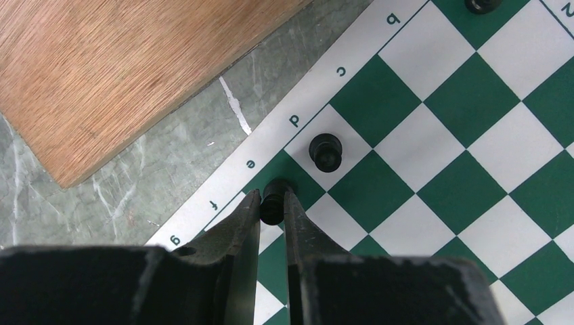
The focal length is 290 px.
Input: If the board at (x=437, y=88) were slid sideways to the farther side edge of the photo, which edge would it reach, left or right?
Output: Left
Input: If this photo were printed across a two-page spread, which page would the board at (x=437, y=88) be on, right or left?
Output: Right
